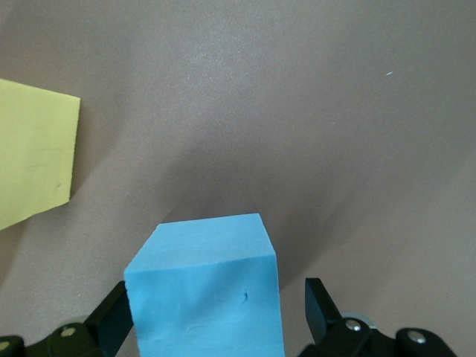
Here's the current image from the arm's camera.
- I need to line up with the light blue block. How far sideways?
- 0.4 cm to the left
